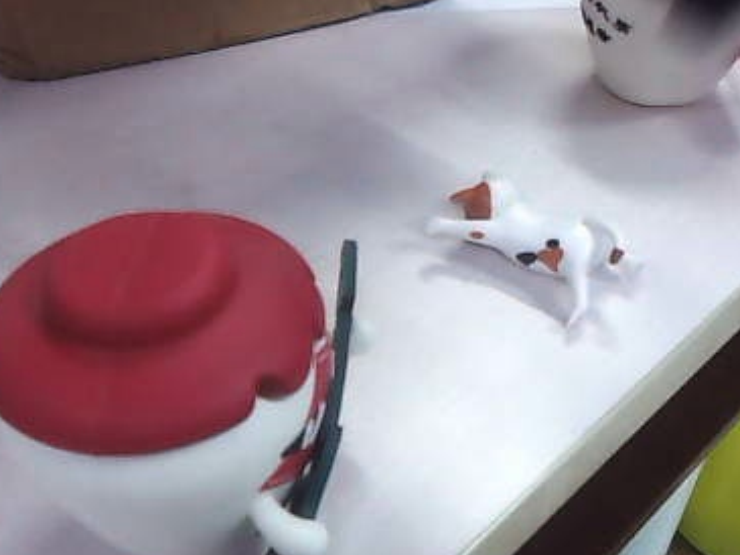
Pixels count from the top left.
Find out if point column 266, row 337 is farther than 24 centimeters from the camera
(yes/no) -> no
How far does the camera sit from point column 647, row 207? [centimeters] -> approx. 28.9 centimeters
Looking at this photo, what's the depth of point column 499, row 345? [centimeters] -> approx. 24.9 centimeters
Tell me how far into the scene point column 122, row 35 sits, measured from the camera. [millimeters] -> approx. 350 millimeters
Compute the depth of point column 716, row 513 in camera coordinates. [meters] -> approx. 0.917 meters
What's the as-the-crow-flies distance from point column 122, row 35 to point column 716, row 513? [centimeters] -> approx. 78.8 centimeters
